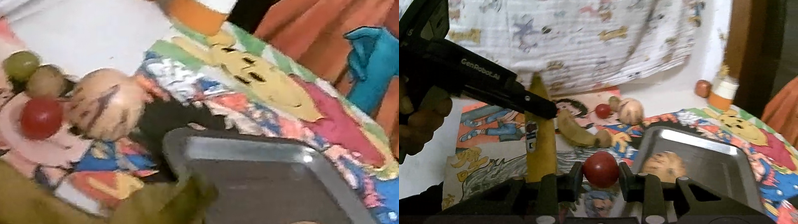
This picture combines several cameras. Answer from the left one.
Can you tell me which is farther away, the tray at <278, 182> or the red fruit at <41, 118>?
The tray
Can the hand, opened 1.2 cm, get around the red fruit at <41, 118>?
No
